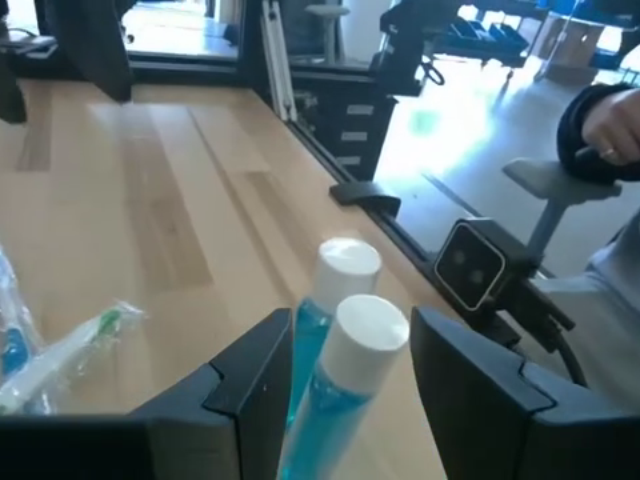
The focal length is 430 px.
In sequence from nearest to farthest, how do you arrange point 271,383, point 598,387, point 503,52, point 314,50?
1. point 271,383
2. point 598,387
3. point 314,50
4. point 503,52

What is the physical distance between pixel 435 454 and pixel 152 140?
1.146ft

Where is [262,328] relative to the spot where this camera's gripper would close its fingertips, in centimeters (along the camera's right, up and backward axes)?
(-2.2, 0.2, 1.9)

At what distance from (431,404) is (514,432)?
0.031 meters

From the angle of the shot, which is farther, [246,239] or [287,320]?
[246,239]

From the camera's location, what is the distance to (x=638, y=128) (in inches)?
17.37

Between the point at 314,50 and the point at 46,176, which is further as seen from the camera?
the point at 314,50

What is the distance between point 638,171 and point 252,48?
0.479 metres

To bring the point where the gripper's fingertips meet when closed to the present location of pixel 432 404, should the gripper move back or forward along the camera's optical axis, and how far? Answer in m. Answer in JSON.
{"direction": "back", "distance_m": 0.018}

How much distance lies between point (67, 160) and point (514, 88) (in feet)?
15.732

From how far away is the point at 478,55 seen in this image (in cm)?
391.7

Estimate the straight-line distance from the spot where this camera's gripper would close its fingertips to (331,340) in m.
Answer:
0.021

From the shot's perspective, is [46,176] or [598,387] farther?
[598,387]

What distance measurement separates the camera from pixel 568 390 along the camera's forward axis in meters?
0.065

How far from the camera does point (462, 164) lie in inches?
98.43

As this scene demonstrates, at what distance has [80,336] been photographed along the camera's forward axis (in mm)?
188

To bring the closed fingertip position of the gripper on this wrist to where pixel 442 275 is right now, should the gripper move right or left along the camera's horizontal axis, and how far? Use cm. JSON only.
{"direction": "right", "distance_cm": 7.1}

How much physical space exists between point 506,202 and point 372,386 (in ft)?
7.498

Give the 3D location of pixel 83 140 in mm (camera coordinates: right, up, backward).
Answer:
(-208, 87, -375)

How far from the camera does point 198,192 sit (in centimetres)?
33.9

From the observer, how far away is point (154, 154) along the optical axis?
0.379 meters

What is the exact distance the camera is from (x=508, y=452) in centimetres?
6.3

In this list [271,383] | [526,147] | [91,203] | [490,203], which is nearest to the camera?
[271,383]

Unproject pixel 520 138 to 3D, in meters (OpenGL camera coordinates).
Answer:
(1.448, 0.736, -3.121)

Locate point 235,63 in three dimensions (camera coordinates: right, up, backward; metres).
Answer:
(-0.113, 0.235, -0.575)

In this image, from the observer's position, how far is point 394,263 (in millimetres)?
310

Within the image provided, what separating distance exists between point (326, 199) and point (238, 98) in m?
0.248
